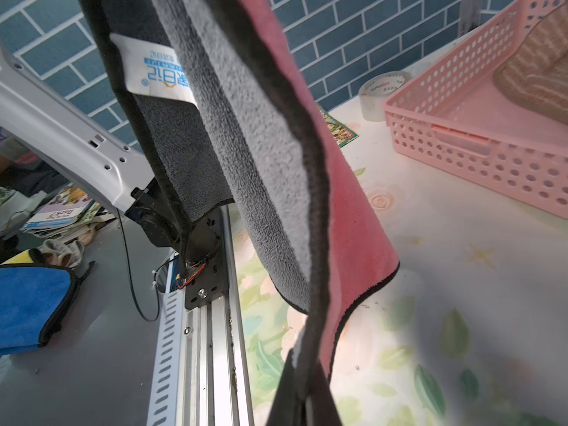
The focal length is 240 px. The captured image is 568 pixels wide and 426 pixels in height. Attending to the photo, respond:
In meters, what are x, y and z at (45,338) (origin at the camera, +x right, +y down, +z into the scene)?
(-0.423, 0.208, 0.440)

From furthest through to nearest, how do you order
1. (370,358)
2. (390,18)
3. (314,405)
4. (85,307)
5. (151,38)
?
1. (390,18)
2. (85,307)
3. (370,358)
4. (151,38)
5. (314,405)

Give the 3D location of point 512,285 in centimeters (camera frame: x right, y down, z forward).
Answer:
(22.1, 6.6, 21.7)

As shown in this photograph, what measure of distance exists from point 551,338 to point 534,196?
5.28 inches

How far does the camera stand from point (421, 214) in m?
0.305

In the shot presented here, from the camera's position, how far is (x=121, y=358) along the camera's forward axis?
36.1cm

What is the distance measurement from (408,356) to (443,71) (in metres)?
0.393

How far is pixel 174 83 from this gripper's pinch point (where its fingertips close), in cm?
17.3

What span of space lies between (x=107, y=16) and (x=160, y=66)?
1.23 inches

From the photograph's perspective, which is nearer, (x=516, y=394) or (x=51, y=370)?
(x=516, y=394)

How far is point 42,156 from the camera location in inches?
11.70

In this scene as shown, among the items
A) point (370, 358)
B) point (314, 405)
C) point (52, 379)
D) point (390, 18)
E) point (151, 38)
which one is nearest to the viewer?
point (314, 405)

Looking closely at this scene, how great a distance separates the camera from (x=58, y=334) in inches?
17.94

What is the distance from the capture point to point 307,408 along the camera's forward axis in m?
0.065

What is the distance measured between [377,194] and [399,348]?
19.9 centimetres

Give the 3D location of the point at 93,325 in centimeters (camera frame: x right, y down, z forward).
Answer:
(-33.4, 18.5, 43.3)

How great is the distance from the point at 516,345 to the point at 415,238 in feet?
0.420

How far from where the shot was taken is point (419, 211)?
309mm

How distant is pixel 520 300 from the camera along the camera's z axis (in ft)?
0.684

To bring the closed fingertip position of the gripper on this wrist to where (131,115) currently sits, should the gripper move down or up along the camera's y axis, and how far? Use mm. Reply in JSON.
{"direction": "up", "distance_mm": 115}

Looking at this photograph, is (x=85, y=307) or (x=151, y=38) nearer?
(x=151, y=38)

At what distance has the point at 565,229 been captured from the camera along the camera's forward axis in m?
0.227

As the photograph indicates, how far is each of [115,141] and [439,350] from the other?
1.367ft

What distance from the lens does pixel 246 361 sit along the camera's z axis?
0.933 ft

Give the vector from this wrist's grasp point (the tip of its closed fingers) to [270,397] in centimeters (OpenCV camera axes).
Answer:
(-1.9, 12.7, 15.3)

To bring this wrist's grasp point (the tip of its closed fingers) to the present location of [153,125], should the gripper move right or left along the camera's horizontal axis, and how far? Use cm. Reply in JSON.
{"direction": "left", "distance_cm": 9.9}

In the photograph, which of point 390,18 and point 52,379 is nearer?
point 52,379
